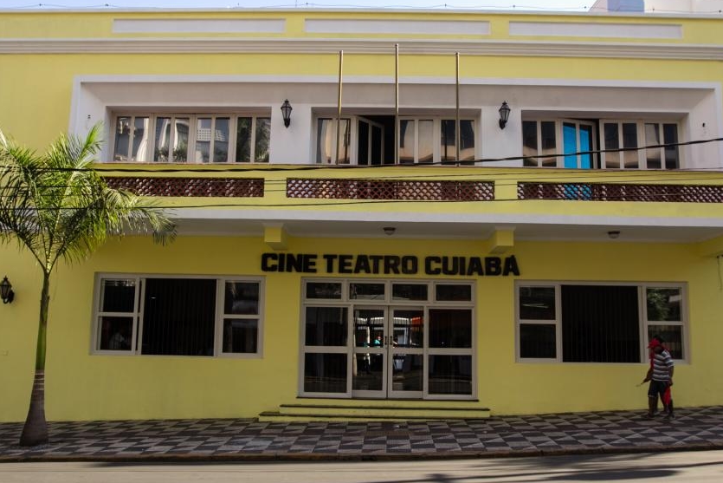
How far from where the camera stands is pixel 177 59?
46.1ft

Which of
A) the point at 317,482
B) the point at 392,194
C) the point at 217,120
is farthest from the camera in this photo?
the point at 217,120

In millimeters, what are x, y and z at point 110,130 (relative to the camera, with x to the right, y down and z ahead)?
(-5546, -2449, 14559)

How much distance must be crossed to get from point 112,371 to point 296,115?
21.0ft

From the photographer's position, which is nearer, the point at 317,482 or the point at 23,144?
the point at 317,482

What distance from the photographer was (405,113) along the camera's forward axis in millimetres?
14281

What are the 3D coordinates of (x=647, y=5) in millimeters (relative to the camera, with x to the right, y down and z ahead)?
(9039, -7449, 20604)

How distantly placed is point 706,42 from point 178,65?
1124 cm

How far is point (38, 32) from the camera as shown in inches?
560

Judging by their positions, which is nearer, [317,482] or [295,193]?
[317,482]

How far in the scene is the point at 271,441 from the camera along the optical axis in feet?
35.1

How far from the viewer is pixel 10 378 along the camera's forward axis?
13103mm

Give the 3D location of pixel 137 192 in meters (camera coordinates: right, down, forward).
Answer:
(-4.29, -0.93, 12.60)

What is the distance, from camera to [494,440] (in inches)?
415

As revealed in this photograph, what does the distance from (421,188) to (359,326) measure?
313 centimetres

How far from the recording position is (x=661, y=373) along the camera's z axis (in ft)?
37.8

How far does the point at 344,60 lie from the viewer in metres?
13.9

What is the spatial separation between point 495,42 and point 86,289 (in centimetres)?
983

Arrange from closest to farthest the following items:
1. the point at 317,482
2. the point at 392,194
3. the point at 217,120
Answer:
the point at 317,482, the point at 392,194, the point at 217,120

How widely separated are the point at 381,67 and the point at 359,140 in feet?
5.46

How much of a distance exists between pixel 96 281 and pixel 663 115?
12.5 metres

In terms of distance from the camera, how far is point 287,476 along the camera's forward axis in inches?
332

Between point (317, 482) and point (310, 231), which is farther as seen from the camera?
point (310, 231)
